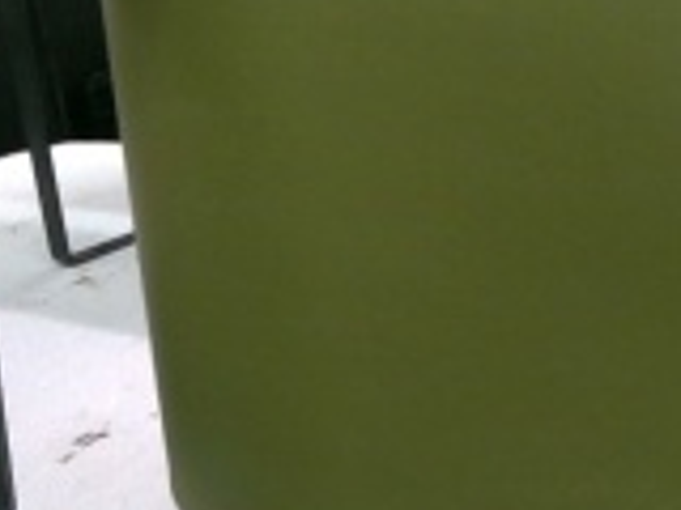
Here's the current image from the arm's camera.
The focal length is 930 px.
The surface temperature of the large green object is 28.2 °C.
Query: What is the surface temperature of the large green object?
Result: The surface temperature of the large green object is 28.2 °C.
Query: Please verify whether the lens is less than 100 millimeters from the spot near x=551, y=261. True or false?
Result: True.
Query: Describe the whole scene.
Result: A smooth olive green surface fills most of the view, with a slightly slanted left edge. To its left is a pale floor or ground with a few small dark marks and a dark bent bar resting on it. The background at the top left is very dark.
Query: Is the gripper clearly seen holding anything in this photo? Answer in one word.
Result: No
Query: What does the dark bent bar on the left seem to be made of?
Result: It looks like it is made of metal.
